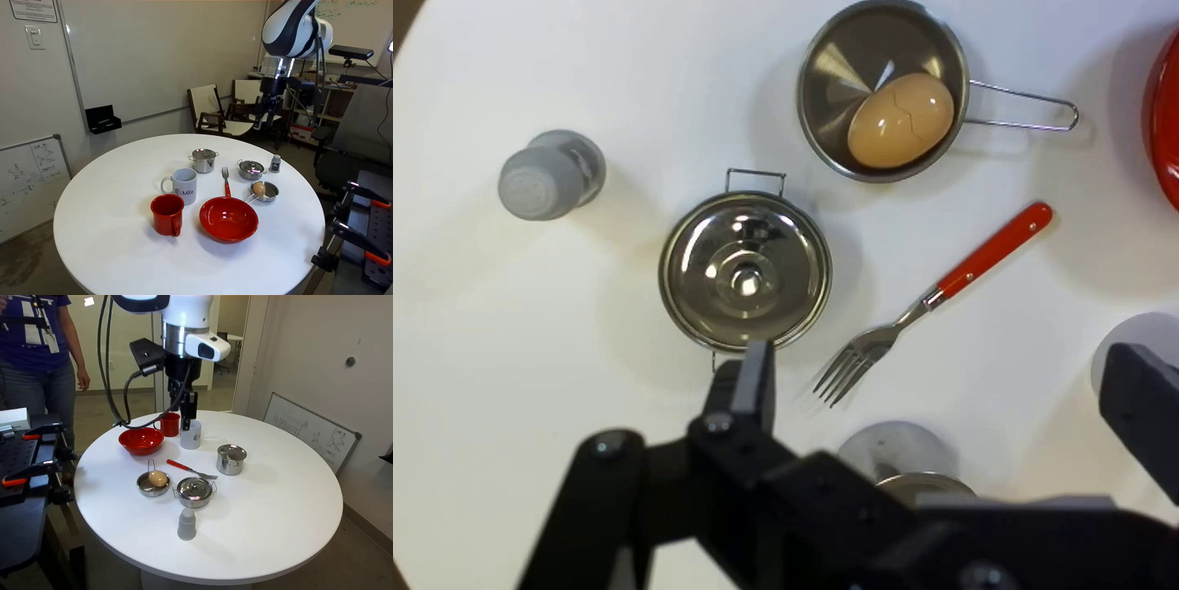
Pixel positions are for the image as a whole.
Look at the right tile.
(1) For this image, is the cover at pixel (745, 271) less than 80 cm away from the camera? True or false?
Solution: True.
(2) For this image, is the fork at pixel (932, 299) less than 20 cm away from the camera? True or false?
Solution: False.
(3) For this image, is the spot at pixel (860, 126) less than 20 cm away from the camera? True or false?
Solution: False.
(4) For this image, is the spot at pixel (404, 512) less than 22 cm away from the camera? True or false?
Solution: False.
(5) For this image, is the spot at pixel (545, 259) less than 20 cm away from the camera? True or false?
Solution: False.
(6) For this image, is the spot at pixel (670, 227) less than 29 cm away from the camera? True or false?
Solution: False.
